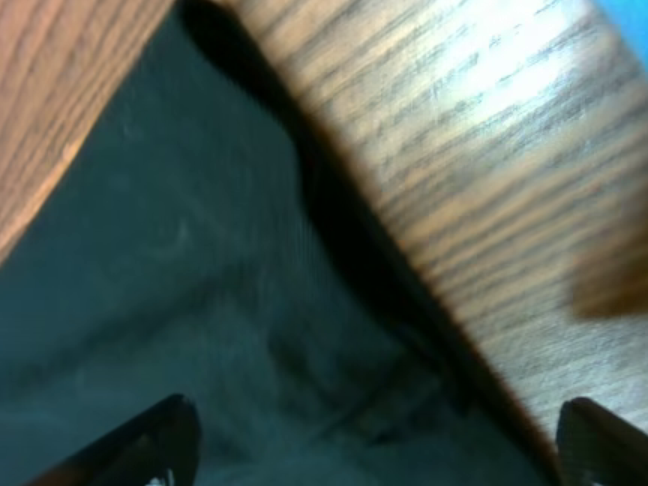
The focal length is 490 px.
Which is the more faraway one, the point at column 225, row 308 or the point at column 321, row 323?
Answer: The point at column 225, row 308 is farther.
Find the depth of the point at column 92, row 294. Roughly is fine.
Answer: About 19 centimetres.
Please tell me whether the point at column 155, row 287 or the point at column 278, row 27 is farther from the camera.
Answer: The more distant is the point at column 155, row 287.
Along the viewing direction, how far away is the point at column 237, row 330? Roughly is fine.
Answer: 14 centimetres, roughly.
How far apart, point to point, are the point at column 237, row 330 and the point at column 92, row 294? Roughly is fine.
Answer: I'd say 8 centimetres.
how far away is the point at column 2, row 351 from the camera in this shot
Roughly is fine.
Answer: 23 centimetres, roughly.
